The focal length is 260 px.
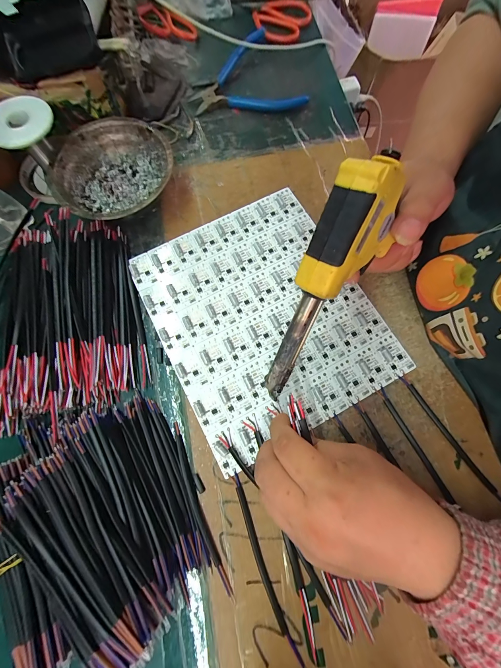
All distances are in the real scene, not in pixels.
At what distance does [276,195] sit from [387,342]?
203mm

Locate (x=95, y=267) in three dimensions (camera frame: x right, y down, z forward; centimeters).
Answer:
(-15.8, -6.8, 26.8)

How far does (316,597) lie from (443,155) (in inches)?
14.92

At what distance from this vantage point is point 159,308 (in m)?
0.27

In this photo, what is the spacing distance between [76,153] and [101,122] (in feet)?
0.14

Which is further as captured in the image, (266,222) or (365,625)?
(266,222)

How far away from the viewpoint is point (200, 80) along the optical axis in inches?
13.88

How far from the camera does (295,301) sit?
26.8 cm

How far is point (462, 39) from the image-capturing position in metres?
0.26

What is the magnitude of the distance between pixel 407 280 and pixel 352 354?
0.10 meters

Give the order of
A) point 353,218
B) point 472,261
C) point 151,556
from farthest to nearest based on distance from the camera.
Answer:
point 472,261, point 151,556, point 353,218

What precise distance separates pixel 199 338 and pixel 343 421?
0.16m

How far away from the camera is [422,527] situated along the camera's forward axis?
0.15m

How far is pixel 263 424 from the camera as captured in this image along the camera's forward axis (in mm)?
237

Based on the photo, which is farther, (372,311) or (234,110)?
(234,110)

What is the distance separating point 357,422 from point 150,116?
1.389 ft

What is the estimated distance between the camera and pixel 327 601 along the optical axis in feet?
0.66

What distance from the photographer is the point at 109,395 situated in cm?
24.6

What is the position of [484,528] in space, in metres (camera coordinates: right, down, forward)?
(0.147, 0.122, 0.165)

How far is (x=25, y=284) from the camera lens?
0.859ft

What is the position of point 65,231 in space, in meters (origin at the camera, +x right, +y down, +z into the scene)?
(-0.185, -0.103, 0.261)

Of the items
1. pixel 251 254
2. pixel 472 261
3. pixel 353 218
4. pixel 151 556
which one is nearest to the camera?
pixel 353 218

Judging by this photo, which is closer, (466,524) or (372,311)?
(466,524)
